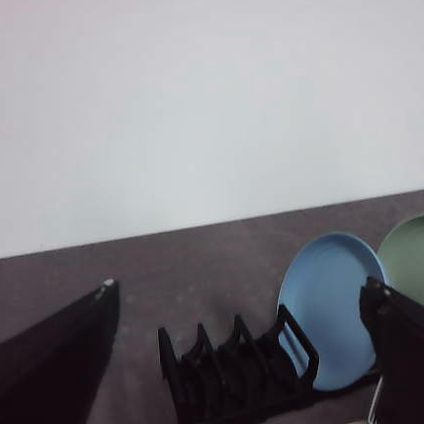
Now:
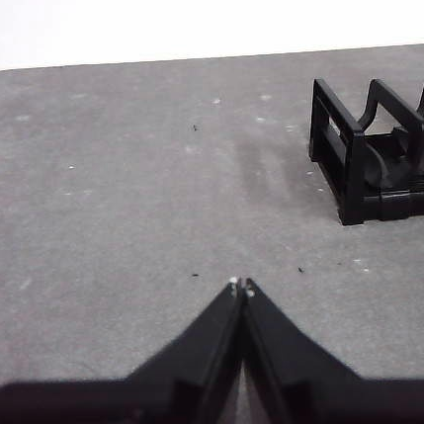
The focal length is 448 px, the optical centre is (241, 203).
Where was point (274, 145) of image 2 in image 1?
[135, 362]
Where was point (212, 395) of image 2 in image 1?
on the gripper
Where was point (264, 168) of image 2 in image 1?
[126, 392]
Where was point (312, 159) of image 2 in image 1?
[163, 377]
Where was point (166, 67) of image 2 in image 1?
[44, 263]
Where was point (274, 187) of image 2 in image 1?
[133, 414]
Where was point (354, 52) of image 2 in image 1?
[202, 232]
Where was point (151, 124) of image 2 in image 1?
hidden
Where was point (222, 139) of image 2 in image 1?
hidden
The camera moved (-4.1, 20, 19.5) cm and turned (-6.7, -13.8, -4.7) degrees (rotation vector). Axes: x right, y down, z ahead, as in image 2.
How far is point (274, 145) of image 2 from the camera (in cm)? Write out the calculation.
Match in image 1: (135, 362)
Lens distortion: small
Without the rotation = (135, 362) rotated by (6.7, 13.8, 4.7) degrees = (237, 297)
Disparity in y = 297 − 145 = 152 px
Pixels from centre = 297 − 203 = 94 px
Depth = (focal length × move down − pixels from centre × move ahead) ÷ disparity = (448 × 20 − 94 × 19.5) ÷ 152 = (8960 − 1833) ÷ 152 = 7127 ÷ 152 = 46.9 cm
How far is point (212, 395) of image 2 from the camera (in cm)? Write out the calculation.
Match in image 1: it moves with the camera, so can't triangulate
Depth ≈ 7.9 cm
